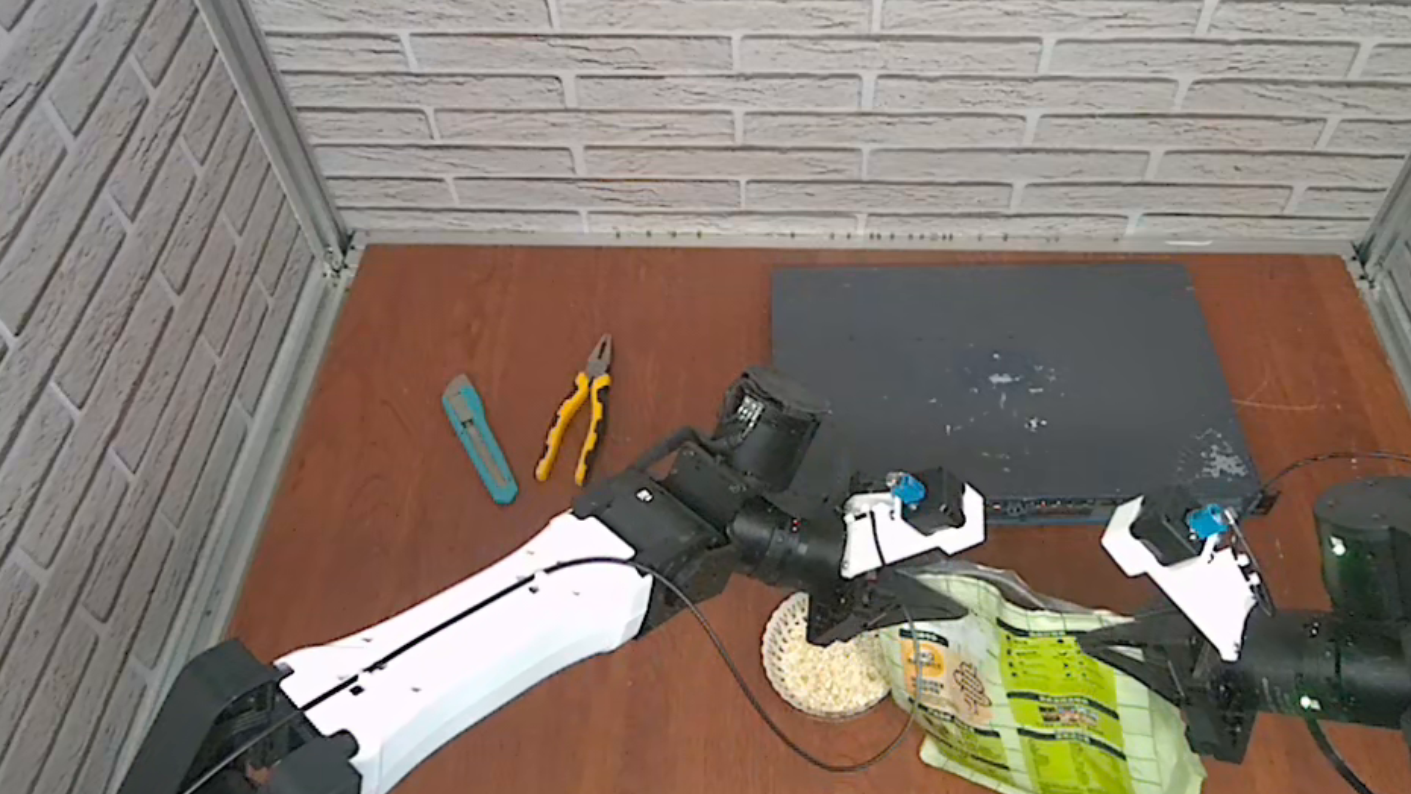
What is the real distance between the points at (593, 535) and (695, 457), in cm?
8.7
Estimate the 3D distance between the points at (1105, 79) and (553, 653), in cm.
82.9
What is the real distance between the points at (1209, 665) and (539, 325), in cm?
78.7
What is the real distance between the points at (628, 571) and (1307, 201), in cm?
97.2
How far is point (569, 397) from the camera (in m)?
1.078
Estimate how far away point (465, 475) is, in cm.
103.7
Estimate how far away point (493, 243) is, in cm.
125.4
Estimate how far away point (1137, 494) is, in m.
0.605
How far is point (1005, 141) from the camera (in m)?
1.168
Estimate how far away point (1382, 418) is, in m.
1.097
